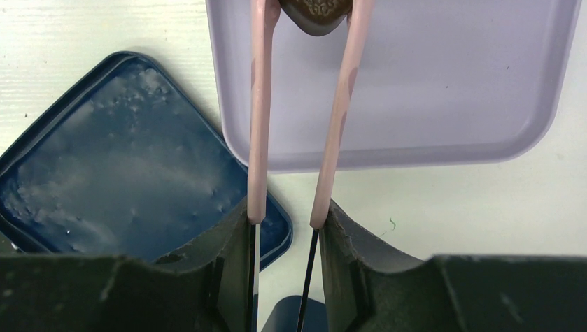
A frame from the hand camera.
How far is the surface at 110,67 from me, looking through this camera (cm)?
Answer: 20.1
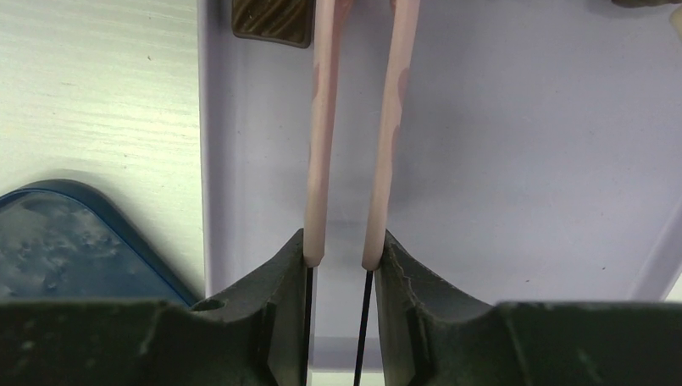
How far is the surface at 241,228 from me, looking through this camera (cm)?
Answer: 15.9
